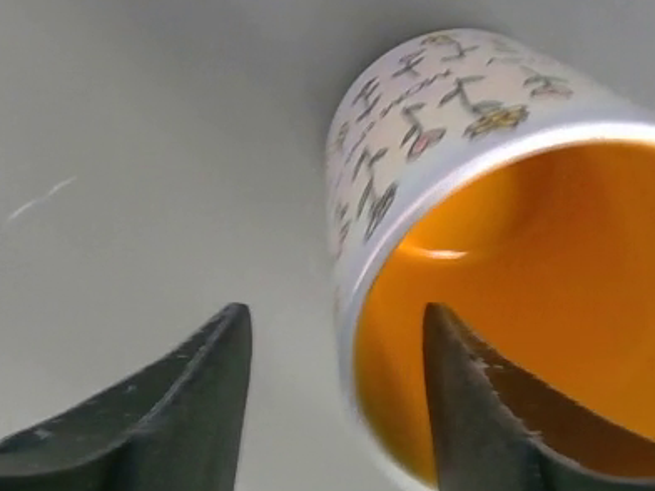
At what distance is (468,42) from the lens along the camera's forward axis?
7.07 inches

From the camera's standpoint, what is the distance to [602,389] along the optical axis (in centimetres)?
15.6

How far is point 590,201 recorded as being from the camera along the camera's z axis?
0.194 metres

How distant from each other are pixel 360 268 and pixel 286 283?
134mm

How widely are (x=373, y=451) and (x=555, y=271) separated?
0.099 m

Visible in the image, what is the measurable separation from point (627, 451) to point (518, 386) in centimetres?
2.6

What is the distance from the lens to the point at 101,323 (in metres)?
0.253

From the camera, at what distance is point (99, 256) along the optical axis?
24.1 centimetres

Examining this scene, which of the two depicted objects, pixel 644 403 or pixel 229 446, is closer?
pixel 229 446

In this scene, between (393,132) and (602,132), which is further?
(393,132)

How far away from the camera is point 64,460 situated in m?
0.067

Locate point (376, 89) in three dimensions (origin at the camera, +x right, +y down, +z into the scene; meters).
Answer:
(0.014, -0.043, 0.181)

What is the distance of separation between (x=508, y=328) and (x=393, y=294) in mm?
37

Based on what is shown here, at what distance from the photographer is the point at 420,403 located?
0.480 ft

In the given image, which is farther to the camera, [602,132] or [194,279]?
[194,279]

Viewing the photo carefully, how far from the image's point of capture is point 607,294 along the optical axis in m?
0.173

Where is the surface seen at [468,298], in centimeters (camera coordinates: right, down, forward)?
(4.7, 1.7, 21.7)

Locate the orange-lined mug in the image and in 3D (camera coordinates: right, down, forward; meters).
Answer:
(562, 274), at (0.071, 0.009, 0.196)
